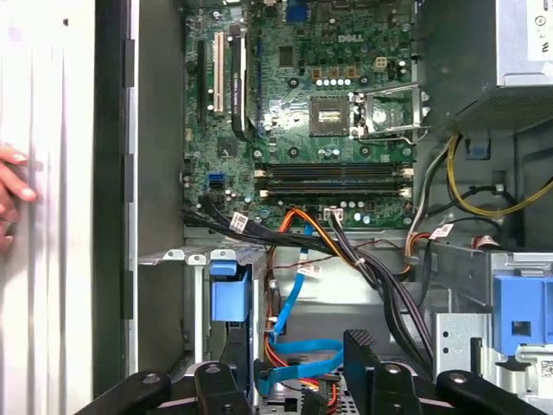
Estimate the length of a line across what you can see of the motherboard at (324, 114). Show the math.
True span ≈ 24.6 cm
Endpoints: (185, 113), (414, 115)
Apparent span = √((414 - 185)² + (115 - 113)²) = 229 px
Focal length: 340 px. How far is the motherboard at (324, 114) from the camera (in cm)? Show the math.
Distance = focal length × true span / apparent span = 340 × 24.6 / 229 = 36.5 cm
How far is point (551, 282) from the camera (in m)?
0.201
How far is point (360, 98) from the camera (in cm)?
36.1
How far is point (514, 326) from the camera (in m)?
0.204
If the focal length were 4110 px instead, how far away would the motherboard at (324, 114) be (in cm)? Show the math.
Distance = focal length × true span / apparent span = 4110 × 24.6 / 229 = 441.5 cm
